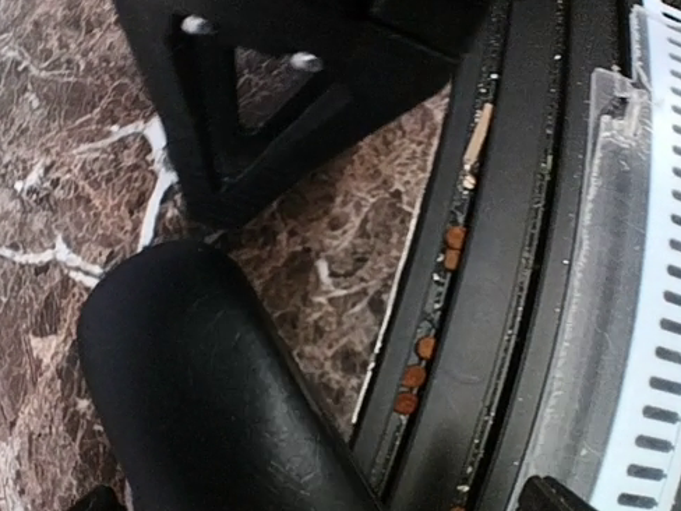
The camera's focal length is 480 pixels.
(1) Estimate depth: pixel (x=519, y=465).
A. 14.4cm
B. 20.4cm
C. 40.9cm
D. 28.9cm
Solution: A
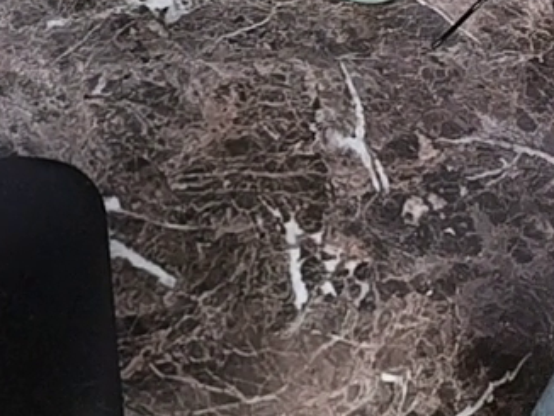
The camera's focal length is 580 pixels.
(2) Estimate depth: pixel (x=401, y=391).
A. 12.7cm
B. 24.9cm
C. 48.7cm
Solution: B
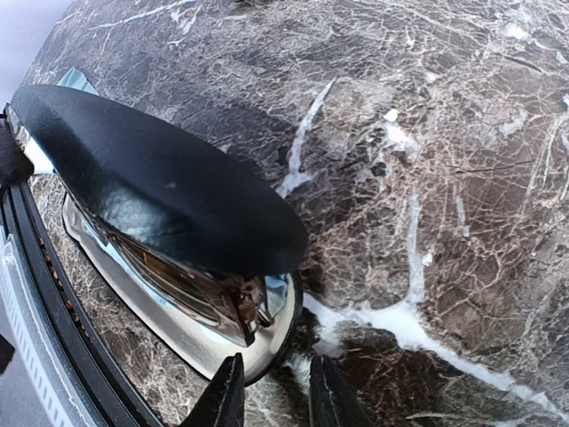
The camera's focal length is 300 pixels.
(3) Estimate depth: pixel (x=61, y=387).
A. 15.9cm
B. 29.4cm
Solution: A
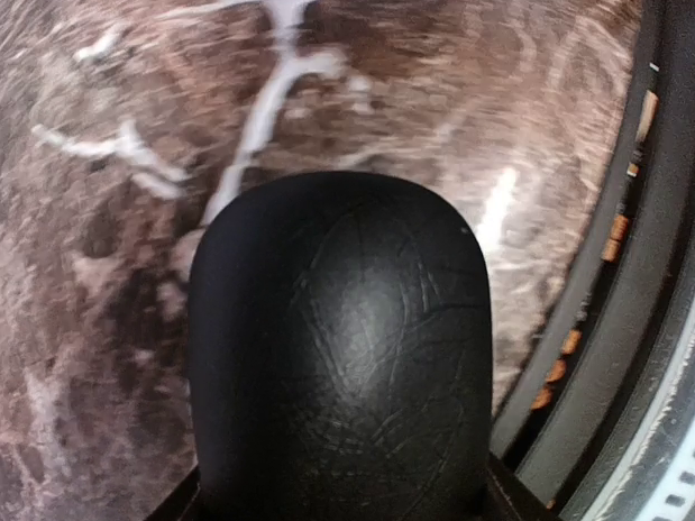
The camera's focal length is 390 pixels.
(4) Estimate depth: pixel (x=134, y=207).
A. 4.9cm
B. 10.0cm
C. 20.3cm
D. 41.5cm
Solution: B
